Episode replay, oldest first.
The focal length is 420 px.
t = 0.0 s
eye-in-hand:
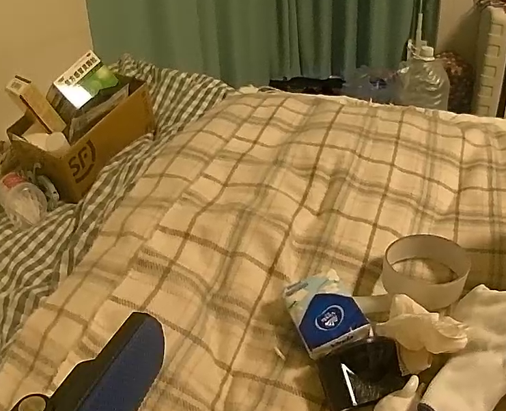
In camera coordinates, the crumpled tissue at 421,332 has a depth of 27.5 centimeters.
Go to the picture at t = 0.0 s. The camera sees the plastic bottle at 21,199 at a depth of 54.3 centimeters.
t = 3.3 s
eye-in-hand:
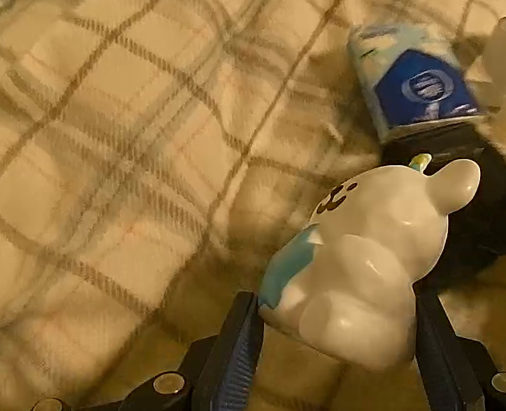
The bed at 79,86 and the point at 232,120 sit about 7.9 centimeters from each other.
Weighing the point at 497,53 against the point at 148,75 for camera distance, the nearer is the point at 148,75.
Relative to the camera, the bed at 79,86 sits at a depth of 17.3 centimeters.
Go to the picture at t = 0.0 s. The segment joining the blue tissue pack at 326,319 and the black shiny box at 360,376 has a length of 5.5 centimeters.
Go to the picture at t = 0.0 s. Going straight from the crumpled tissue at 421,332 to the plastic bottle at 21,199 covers 53.7 centimeters.
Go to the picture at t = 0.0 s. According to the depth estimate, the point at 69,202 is 59.0 centimeters from the camera.
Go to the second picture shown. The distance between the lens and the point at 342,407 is 14.1 centimeters.
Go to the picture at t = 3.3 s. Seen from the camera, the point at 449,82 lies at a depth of 18.6 centimeters.
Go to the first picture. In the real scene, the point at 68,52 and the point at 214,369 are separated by 77.0 centimeters, point to point.
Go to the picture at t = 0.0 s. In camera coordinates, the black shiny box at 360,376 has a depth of 29.2 centimeters.
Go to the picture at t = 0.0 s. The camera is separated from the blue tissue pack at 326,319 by 32.6 centimeters.
